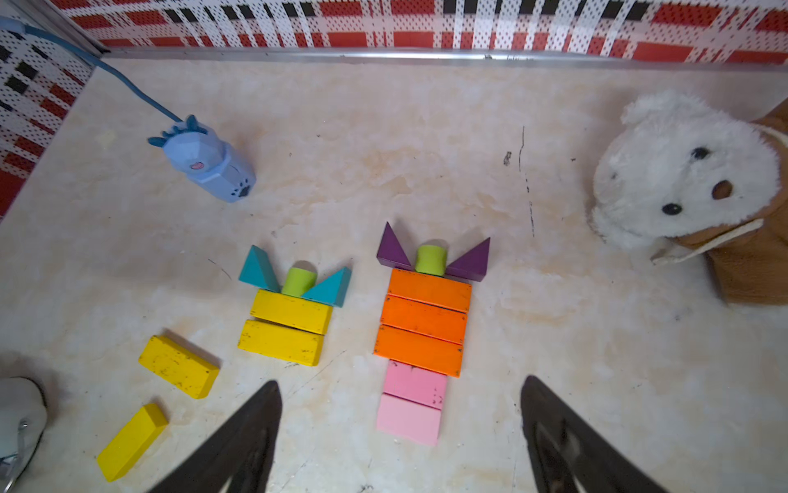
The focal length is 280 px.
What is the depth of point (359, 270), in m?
0.33
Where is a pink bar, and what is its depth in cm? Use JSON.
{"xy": [414, 384], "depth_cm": 27.3}
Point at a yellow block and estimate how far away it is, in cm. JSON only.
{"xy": [129, 444], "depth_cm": 28.5}
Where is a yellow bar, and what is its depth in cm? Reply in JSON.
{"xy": [283, 343], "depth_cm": 30.0}
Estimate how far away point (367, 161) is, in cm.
37.9
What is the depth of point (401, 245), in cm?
33.5
